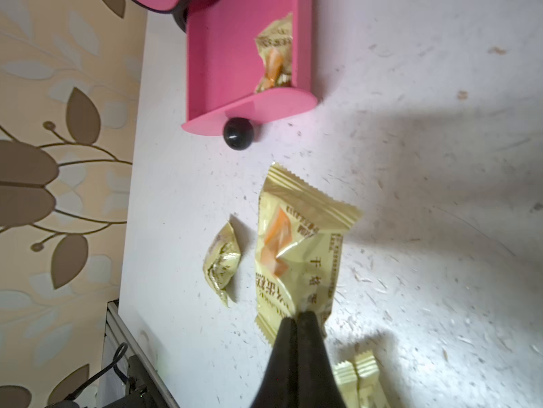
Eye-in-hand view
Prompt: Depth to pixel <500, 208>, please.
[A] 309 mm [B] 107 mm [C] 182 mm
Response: B

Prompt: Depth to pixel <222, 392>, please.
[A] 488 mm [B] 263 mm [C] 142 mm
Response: B

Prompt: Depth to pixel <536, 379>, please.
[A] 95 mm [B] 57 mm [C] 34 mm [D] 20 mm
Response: A

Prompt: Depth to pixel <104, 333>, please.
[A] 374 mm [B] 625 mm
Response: B

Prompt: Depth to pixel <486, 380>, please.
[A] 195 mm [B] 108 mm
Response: B

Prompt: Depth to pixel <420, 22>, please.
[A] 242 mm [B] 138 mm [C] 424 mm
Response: B

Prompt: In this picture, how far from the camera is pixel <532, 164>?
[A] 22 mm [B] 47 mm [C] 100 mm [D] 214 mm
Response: C

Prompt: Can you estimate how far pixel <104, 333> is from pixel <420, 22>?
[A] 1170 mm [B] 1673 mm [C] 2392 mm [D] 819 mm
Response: D

